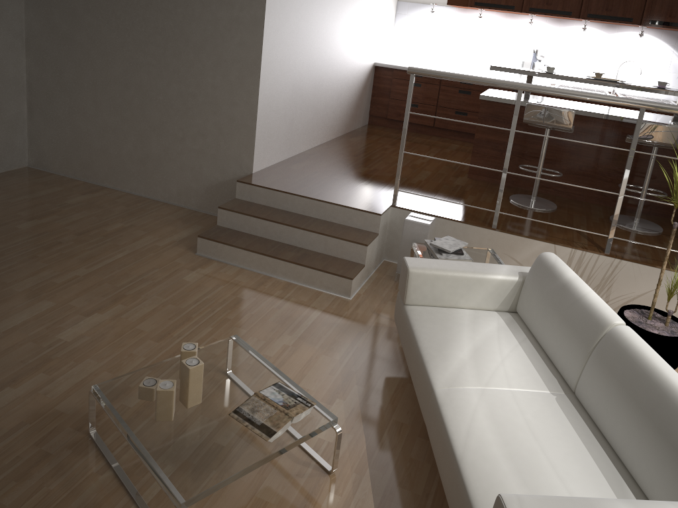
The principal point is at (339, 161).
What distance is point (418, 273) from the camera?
303cm

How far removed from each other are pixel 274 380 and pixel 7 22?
14.5 ft

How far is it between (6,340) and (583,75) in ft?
21.3

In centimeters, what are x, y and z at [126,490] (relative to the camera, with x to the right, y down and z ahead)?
(-80, 124, 219)

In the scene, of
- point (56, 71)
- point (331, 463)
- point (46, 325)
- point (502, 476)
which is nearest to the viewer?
point (502, 476)

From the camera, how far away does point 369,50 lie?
702 cm

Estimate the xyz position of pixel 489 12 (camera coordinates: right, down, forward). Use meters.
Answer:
(1.89, -1.87, 7.29)

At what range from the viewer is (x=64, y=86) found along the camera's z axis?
211 inches

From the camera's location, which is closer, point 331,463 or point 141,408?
point 141,408

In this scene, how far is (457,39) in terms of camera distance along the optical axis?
7497mm

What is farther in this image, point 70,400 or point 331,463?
point 70,400

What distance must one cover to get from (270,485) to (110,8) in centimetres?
413

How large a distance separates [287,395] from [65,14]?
168 inches

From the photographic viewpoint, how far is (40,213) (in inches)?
183

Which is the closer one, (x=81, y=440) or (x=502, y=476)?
(x=502, y=476)

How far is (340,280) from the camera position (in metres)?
3.84

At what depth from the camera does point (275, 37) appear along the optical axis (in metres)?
4.71

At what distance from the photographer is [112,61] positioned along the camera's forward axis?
5.11 meters

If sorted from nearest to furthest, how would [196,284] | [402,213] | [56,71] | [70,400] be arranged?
[70,400] → [196,284] → [402,213] → [56,71]

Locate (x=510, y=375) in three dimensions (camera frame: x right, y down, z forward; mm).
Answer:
(738, 923, 2499)

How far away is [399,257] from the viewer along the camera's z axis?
13.5 ft

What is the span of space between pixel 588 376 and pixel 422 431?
80 centimetres

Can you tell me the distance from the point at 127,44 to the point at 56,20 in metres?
0.81
